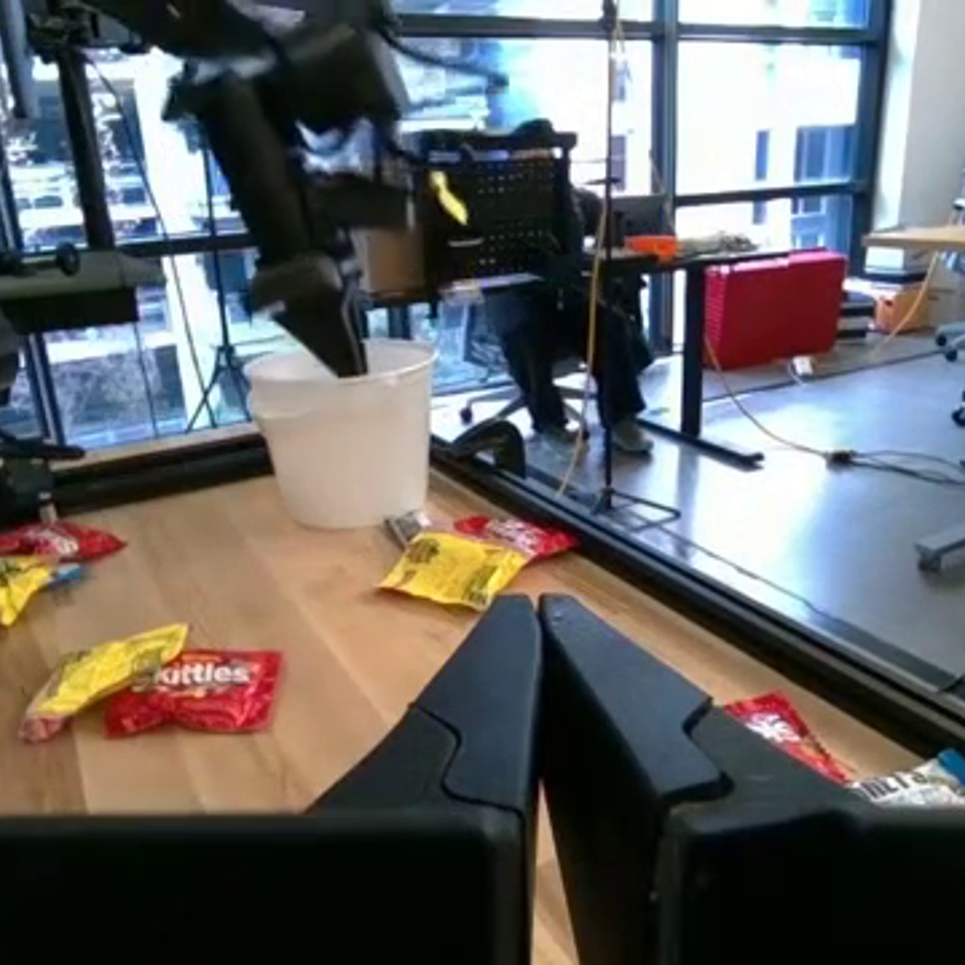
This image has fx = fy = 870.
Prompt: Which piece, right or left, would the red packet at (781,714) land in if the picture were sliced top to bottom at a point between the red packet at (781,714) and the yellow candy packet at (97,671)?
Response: right

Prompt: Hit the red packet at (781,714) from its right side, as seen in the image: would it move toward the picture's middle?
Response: yes

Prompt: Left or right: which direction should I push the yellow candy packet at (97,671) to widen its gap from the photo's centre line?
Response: left

